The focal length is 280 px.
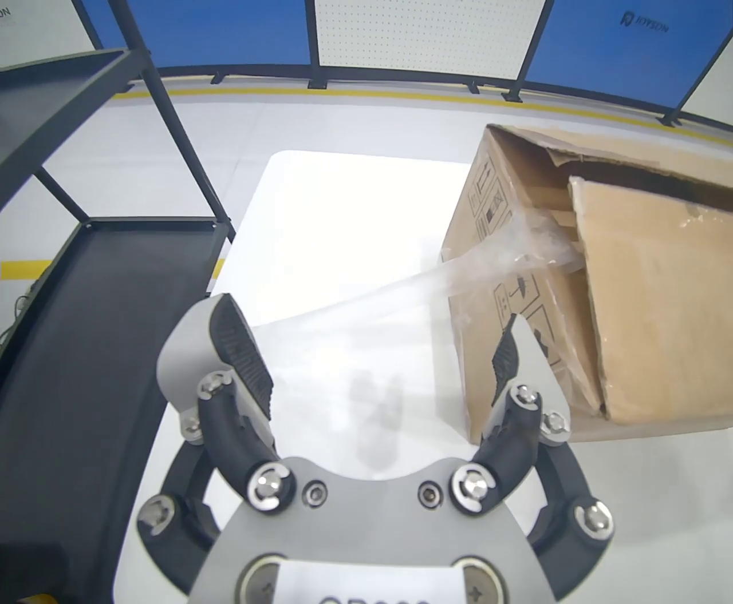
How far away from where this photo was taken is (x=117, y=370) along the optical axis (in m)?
0.457

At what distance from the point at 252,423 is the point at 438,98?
8.110 feet

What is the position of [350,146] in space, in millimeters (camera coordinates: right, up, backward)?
(-128, 922, -1592)

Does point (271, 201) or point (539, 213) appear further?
point (271, 201)

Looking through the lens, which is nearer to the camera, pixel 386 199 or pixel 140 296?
pixel 386 199

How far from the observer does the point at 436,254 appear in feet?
1.198

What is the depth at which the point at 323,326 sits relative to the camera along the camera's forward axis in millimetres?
306

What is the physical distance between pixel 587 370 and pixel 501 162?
6.49 inches

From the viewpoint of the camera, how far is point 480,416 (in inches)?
9.05

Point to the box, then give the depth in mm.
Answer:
(648,320), 126 mm

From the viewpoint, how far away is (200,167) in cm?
53.2

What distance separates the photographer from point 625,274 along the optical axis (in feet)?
0.435

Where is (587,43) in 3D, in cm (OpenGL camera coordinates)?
(151.3, 182.1, -169.8)

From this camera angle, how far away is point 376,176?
1.471ft

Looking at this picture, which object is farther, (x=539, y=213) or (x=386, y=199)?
(x=386, y=199)

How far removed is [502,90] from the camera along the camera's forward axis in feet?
6.725

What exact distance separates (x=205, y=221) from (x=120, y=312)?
266mm

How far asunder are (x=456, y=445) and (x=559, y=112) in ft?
8.716
